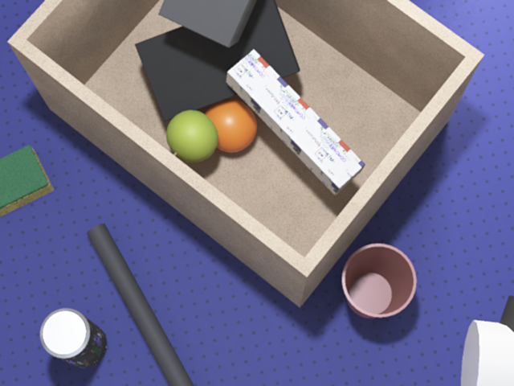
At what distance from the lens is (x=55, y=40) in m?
1.15

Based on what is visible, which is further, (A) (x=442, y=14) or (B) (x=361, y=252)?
(A) (x=442, y=14)

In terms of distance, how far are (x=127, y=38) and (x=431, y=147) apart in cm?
40.9

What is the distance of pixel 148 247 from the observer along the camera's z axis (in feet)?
4.13

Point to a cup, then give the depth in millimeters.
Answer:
(378, 281), 1243 millimeters

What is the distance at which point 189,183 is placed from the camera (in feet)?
3.45

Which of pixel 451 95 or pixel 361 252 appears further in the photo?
pixel 361 252

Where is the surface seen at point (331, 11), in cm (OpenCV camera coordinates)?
(8.8, -21.4, 122.6)

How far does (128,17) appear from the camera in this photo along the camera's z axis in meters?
1.29

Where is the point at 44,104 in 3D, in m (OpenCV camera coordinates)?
(-0.267, -0.112, 1.306)

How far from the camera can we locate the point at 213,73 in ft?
3.98

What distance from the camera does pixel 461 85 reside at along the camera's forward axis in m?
1.09

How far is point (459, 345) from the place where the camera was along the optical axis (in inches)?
48.34

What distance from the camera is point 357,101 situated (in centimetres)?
130.0

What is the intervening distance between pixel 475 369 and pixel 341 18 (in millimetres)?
443

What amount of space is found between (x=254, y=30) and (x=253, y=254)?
0.26 meters

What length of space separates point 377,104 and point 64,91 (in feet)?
1.33

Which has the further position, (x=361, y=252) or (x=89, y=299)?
(x=89, y=299)
